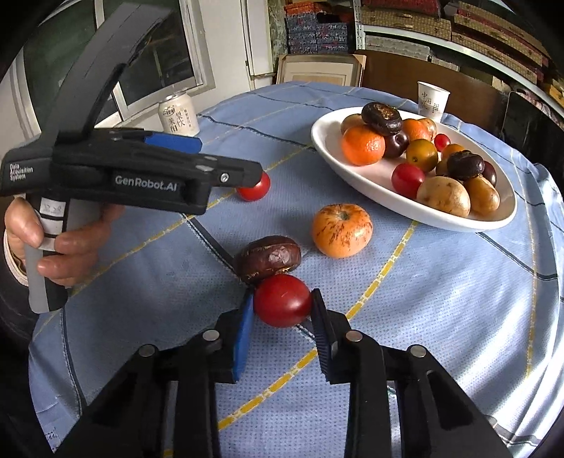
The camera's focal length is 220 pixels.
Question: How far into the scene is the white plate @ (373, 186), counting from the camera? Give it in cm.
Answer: 14.0 centimeters or so.

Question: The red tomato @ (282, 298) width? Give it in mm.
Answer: Somewhere near 31 millimeters.

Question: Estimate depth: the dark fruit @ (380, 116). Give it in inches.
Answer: 6.5 inches.

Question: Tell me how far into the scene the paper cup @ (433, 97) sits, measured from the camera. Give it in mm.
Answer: About 281 millimeters from the camera.

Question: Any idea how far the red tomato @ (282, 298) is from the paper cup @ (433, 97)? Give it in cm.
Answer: About 46.4 centimeters apart.

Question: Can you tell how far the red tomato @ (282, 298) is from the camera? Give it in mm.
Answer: Roughly 108 millimeters from the viewpoint.

